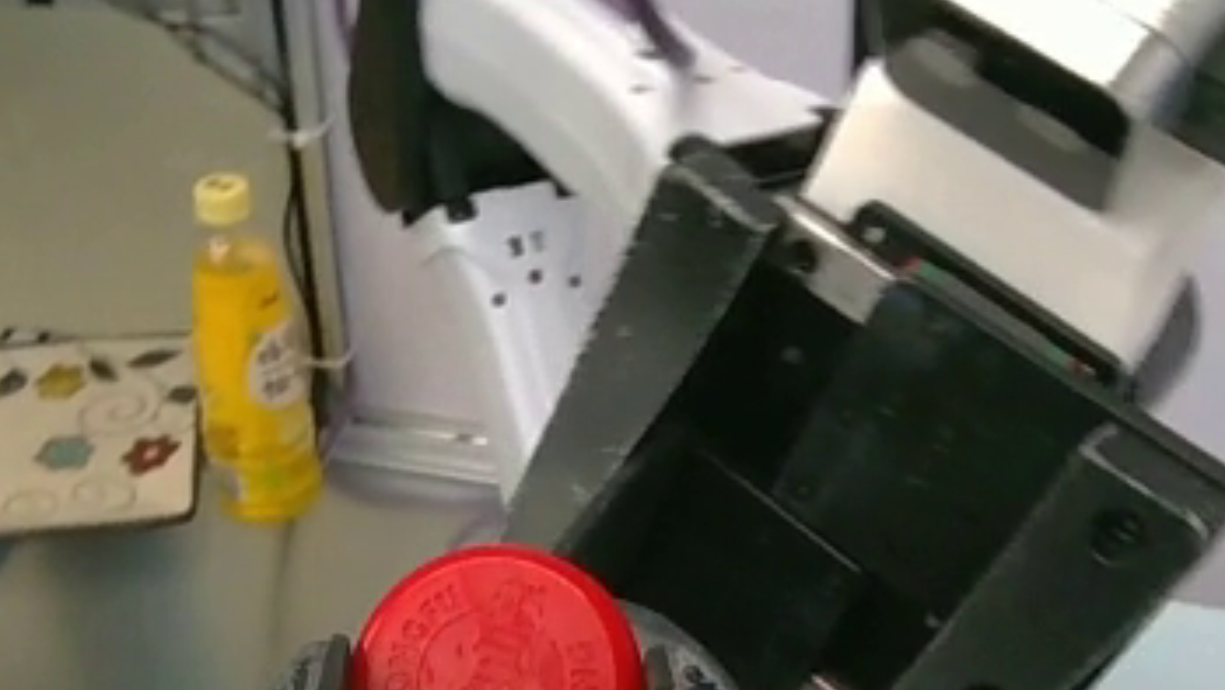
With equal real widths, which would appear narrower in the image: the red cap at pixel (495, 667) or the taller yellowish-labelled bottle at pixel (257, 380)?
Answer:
the taller yellowish-labelled bottle
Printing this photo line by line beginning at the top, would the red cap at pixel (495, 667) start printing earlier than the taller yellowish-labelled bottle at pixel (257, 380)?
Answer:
no
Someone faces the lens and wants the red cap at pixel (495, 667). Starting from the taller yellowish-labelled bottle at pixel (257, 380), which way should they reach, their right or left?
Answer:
left
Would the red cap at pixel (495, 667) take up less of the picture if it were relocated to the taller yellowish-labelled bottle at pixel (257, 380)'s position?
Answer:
yes
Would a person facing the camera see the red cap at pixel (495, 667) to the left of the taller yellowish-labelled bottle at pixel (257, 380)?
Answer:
yes
